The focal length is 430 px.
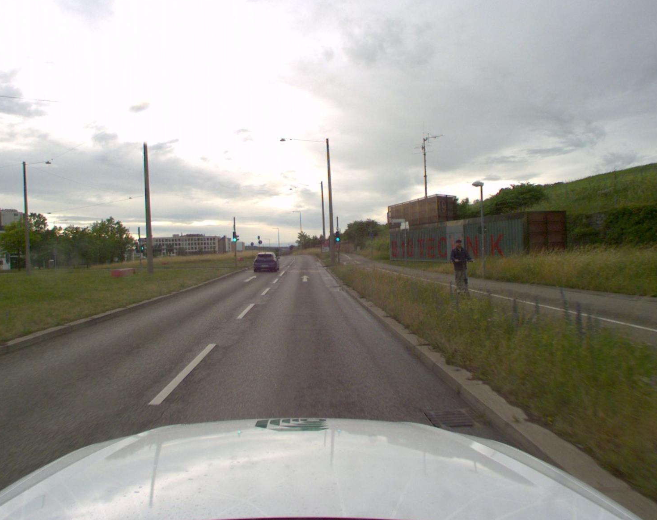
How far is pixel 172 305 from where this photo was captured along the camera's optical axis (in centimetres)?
1240

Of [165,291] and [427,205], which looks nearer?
[165,291]

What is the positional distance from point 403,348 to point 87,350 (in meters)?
5.00

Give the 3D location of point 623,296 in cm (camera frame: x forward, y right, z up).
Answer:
(1228, 764, -93)

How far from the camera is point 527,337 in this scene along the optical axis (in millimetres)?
6321

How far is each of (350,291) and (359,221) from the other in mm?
55043

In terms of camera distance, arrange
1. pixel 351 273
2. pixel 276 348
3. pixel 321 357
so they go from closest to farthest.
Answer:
pixel 321 357 → pixel 276 348 → pixel 351 273

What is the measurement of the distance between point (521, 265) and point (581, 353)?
1367 cm

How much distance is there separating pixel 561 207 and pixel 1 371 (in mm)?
33425

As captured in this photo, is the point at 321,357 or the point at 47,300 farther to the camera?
the point at 47,300

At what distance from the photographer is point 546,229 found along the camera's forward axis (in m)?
26.2

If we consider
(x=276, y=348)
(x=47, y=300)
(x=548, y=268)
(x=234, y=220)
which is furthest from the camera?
(x=234, y=220)

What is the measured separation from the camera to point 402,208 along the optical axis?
40702mm

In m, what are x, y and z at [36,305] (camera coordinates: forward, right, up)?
(10.54, -7.62, -1.18)

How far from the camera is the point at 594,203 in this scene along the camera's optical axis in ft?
96.9

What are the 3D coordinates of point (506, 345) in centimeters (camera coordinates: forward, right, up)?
(591, 226, -109)

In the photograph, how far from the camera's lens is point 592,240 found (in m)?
26.9

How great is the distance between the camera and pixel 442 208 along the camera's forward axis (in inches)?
1396

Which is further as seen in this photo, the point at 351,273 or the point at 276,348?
the point at 351,273

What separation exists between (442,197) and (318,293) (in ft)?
72.9

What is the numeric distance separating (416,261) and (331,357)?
29.2 m

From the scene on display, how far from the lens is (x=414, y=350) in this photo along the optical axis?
6687mm

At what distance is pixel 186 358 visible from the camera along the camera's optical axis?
6.16 metres
